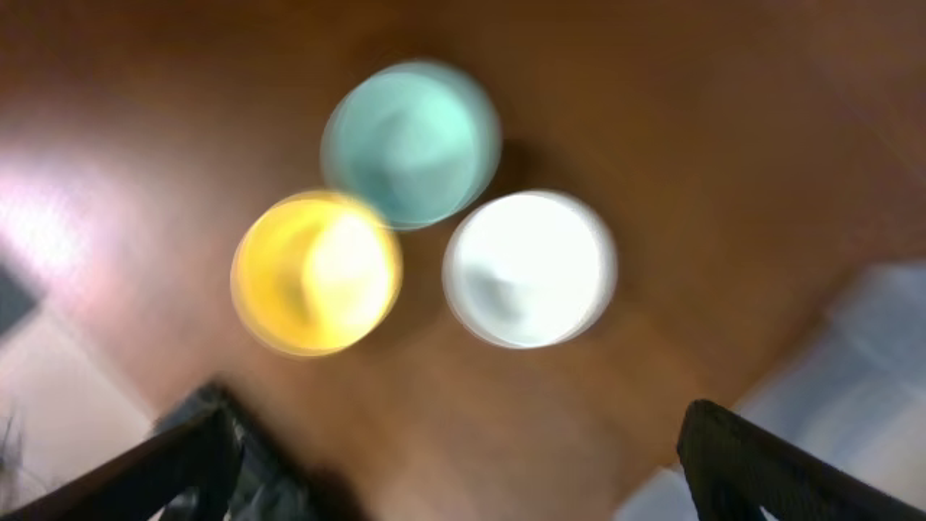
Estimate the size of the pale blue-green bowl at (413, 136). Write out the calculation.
True size ~ 14.0 cm
Opposite edges: (347, 97), (484, 186)
Size in the image = sqrt((484 - 347)**2 + (186 - 97)**2) = 163 px
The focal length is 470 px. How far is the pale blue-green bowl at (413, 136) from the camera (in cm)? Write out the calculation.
Depth = focal length * true size / size in the image = 470 * 14.0 / 163 = 40.4 cm
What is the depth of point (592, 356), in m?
0.422
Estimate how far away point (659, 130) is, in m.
0.421
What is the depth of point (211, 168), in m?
0.407
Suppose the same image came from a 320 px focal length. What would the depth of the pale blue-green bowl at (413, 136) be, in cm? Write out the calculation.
Depth = focal length * true size / size in the image = 320 * 14.0 / 163 = 27.5 cm
